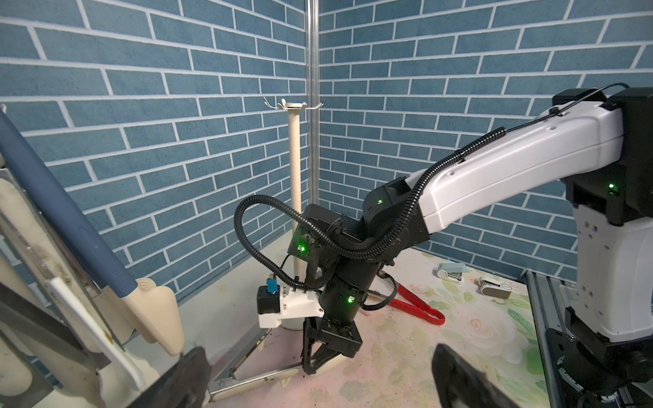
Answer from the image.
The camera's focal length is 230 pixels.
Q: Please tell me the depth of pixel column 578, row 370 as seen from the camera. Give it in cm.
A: 39.2 cm
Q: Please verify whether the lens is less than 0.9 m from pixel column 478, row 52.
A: yes
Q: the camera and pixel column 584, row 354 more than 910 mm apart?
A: no
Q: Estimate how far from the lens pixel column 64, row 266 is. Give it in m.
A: 0.151 m
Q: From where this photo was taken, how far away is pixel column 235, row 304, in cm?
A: 54.5 cm
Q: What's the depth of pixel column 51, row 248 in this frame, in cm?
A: 14.6 cm
